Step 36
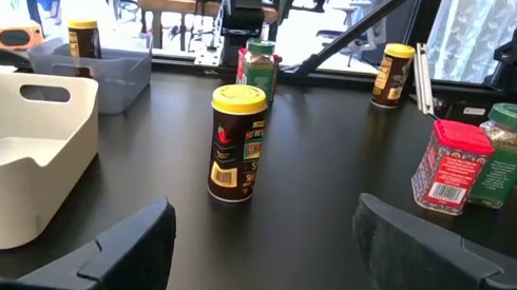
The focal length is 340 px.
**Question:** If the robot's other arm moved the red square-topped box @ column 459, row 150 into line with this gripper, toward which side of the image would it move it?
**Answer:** left

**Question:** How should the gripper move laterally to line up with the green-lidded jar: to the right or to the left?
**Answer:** right

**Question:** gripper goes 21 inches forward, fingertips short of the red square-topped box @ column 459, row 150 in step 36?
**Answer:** no

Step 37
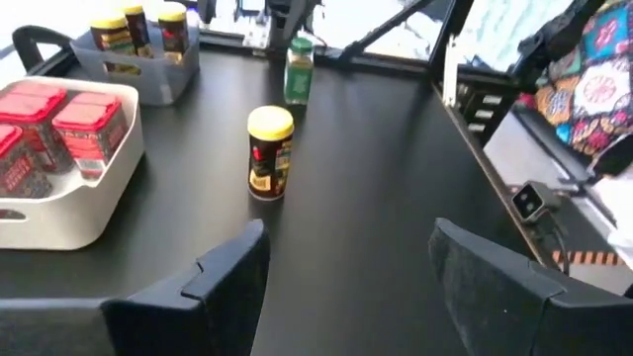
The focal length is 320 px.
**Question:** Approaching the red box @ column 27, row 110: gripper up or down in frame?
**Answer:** up

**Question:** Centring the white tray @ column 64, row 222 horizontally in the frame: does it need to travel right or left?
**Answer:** right

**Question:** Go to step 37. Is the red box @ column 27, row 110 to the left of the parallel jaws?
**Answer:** yes

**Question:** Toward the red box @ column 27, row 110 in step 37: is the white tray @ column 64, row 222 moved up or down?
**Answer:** up

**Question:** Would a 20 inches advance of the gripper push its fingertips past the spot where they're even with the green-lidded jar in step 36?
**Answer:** yes

